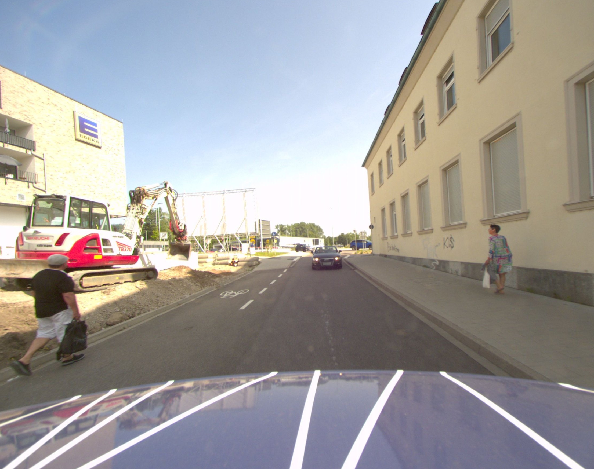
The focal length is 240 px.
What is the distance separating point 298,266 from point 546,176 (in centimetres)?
1398

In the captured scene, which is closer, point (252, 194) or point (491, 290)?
point (491, 290)

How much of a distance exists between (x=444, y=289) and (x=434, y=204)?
432 cm

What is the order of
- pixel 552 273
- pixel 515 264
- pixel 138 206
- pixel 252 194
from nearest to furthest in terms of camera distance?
1. pixel 552 273
2. pixel 515 264
3. pixel 138 206
4. pixel 252 194

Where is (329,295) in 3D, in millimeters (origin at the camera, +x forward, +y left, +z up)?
(7718, -1115, -1973)

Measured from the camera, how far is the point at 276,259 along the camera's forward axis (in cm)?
2287

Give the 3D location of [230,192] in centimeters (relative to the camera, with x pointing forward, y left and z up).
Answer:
(1911, 485, 311)

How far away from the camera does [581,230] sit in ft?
13.0

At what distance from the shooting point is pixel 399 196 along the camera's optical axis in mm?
13993

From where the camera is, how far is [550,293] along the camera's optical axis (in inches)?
179

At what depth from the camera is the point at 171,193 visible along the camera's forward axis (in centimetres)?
1131

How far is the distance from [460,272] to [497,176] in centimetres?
323

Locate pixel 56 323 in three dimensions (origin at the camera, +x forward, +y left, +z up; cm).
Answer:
(374, 338, -128)

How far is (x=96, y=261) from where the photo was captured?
22.1 feet

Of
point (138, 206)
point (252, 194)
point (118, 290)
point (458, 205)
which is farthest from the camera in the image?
point (252, 194)

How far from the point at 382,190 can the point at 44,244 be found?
17189mm

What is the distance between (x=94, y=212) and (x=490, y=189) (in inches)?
454

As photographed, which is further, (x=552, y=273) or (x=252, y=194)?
(x=252, y=194)

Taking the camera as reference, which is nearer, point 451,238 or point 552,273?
point 552,273

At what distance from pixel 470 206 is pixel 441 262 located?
2816mm

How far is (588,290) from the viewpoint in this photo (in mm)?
3835

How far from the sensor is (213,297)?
30.1ft

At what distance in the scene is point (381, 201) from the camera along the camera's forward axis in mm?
18189
